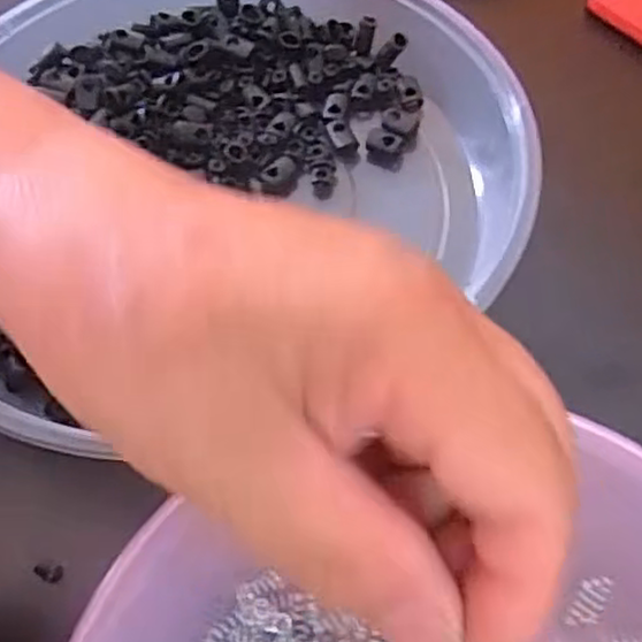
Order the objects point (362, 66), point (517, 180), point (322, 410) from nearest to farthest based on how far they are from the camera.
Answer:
point (322, 410)
point (517, 180)
point (362, 66)

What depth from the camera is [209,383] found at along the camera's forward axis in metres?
0.133

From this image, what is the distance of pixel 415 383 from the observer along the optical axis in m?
0.132

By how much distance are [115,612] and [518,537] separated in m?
0.119

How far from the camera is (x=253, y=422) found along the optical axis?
135 mm

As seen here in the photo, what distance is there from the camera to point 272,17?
0.334 meters

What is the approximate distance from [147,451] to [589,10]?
0.311 m

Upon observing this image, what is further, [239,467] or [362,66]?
[362,66]

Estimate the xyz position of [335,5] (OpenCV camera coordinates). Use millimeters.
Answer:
(6, -140, 331)

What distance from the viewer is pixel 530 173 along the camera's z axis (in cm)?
27.9

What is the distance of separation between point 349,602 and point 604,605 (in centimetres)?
11.4

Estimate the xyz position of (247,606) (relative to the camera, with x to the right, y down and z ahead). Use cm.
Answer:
(-2.0, 7.9, 22.7)

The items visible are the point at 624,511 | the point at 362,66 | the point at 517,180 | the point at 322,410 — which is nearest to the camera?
the point at 322,410

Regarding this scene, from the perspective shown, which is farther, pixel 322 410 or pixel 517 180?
pixel 517 180

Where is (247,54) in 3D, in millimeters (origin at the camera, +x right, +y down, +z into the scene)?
(-32, -117, 332)

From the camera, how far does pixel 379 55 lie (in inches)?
12.96

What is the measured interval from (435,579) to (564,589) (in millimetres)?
103

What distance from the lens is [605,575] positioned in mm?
229

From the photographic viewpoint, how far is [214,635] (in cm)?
22.5

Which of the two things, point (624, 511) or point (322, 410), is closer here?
point (322, 410)

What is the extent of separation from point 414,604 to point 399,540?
0.014 meters

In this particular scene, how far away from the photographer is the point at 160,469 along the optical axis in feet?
0.483

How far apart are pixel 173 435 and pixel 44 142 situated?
0.066 m
